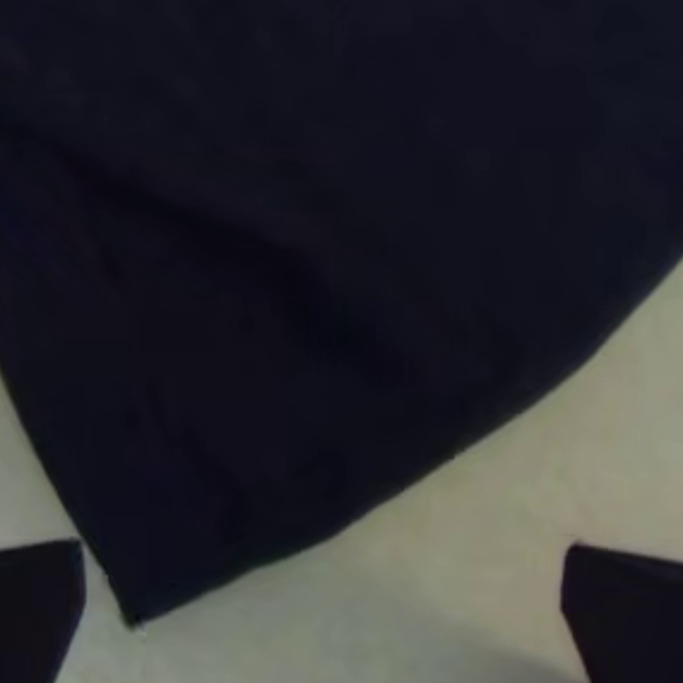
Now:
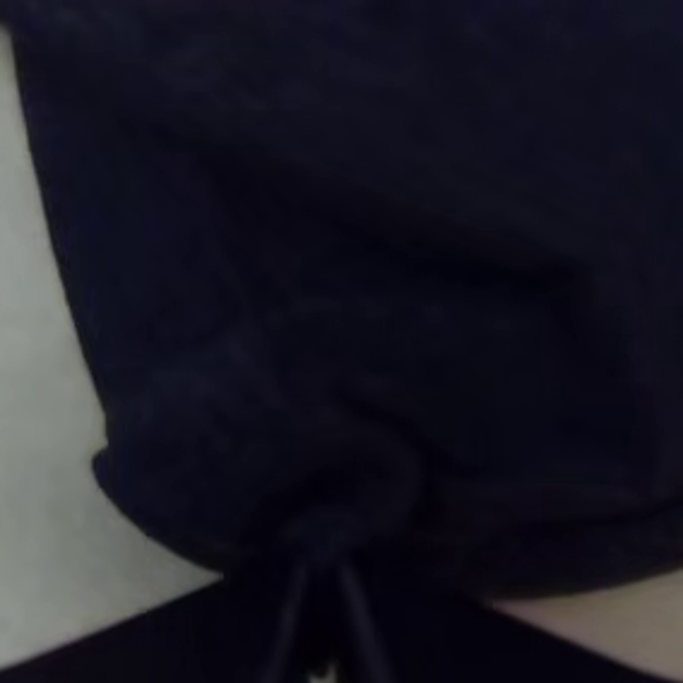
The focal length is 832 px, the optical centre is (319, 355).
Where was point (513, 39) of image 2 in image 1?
[285, 38]
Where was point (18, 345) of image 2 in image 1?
out of view
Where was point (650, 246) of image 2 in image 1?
[381, 187]
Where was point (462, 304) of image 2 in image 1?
[251, 232]
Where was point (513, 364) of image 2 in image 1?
[287, 272]
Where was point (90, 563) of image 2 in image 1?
out of view
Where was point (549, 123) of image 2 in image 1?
[310, 102]
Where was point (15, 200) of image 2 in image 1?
out of view
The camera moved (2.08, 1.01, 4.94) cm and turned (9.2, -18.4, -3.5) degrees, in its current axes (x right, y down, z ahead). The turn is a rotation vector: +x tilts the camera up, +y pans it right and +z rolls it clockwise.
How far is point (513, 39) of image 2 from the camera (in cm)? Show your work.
Match in image 1: (285, 38)
Lens distortion: too large to triangulate
Estimated depth ≈ 11.9 cm
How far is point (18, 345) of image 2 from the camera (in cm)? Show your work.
Match in image 1: out of view, so can't triangulate
Estimated depth ≈ 12.9 cm
